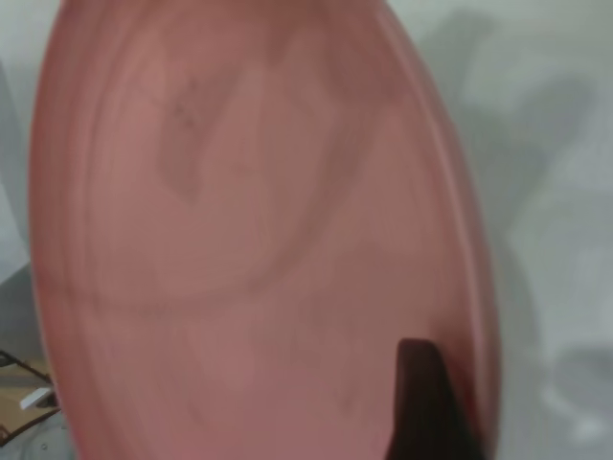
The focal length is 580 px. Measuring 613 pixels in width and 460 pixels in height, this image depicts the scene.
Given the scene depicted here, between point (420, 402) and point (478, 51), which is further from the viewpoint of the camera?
point (478, 51)

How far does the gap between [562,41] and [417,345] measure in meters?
0.253

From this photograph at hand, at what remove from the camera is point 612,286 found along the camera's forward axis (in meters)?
0.267

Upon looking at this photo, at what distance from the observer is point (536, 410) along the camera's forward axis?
0.265m

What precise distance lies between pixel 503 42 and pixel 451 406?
274 mm

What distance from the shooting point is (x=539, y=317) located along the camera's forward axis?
0.275 meters

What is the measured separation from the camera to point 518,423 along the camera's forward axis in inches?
10.49

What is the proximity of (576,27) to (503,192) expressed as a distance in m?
0.096

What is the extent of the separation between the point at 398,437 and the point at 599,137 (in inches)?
9.90

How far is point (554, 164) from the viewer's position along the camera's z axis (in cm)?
29.2

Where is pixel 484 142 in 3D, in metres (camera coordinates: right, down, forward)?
(0.096, -0.049, 0.308)

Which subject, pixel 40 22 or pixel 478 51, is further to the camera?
pixel 40 22

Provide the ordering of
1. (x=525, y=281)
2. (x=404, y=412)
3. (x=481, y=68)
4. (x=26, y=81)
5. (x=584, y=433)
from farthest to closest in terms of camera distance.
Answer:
(x=26, y=81), (x=481, y=68), (x=525, y=281), (x=584, y=433), (x=404, y=412)

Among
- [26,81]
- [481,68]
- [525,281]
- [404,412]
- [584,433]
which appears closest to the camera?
[404,412]

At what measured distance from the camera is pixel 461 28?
0.332 m

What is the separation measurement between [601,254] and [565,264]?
0.016 metres

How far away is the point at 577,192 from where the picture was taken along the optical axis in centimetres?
28.4

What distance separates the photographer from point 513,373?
0.273m

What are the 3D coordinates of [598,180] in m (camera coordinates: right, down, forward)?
(0.142, -0.026, 0.282)

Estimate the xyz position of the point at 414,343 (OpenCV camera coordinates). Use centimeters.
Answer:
(2.3, 2.2, 11.9)

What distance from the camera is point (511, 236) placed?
0.290 metres

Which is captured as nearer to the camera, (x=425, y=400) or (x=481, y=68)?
(x=425, y=400)

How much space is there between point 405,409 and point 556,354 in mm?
202
